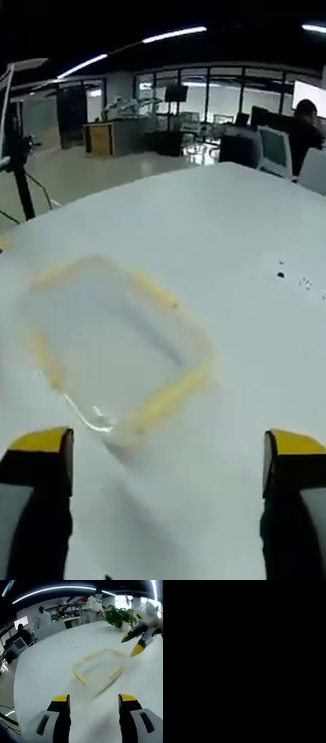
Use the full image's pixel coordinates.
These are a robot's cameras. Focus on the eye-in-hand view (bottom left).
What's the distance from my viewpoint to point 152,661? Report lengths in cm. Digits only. 25.3
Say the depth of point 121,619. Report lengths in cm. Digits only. 52.9
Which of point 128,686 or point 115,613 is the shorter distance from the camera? point 128,686
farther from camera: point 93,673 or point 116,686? point 93,673
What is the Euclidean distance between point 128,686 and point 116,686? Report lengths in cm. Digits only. 4.7
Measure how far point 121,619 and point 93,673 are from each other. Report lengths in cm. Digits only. 61.1
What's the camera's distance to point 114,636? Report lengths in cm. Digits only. 54.9
